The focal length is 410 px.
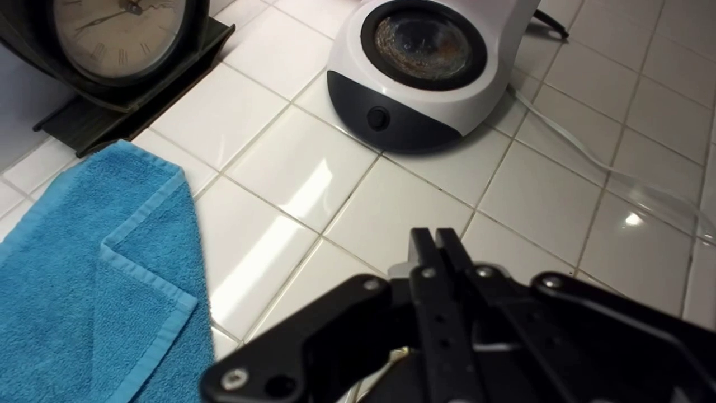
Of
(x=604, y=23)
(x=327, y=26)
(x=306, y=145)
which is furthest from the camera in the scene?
(x=604, y=23)

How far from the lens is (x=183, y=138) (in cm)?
40.5

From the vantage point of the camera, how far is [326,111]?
1.467 feet

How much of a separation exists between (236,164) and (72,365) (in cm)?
20.6

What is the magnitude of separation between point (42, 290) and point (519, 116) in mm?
497

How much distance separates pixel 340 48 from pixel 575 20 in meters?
0.39

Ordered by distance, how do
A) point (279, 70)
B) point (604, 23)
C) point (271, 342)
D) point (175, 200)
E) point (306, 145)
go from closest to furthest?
1. point (271, 342)
2. point (175, 200)
3. point (306, 145)
4. point (279, 70)
5. point (604, 23)

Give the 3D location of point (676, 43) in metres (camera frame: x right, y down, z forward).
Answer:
(0.471, -0.241, 0.613)

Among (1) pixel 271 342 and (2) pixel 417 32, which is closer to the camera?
(1) pixel 271 342

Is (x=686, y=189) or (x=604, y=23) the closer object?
(x=686, y=189)

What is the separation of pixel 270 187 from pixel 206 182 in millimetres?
59

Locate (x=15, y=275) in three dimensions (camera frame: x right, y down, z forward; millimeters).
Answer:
(-270, 56, 321)

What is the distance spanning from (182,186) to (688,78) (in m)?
0.67

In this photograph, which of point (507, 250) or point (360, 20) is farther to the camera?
point (360, 20)

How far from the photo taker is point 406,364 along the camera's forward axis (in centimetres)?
9.2

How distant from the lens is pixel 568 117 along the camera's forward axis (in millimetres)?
499

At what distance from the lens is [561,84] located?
1.729 ft

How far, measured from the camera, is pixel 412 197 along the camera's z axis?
1.344 ft

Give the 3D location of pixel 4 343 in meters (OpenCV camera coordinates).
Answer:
(-0.257, 0.101, 0.297)

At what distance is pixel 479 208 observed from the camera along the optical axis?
0.41m

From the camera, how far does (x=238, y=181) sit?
39.1 centimetres

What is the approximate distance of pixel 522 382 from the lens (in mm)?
86

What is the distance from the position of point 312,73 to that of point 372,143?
0.400ft
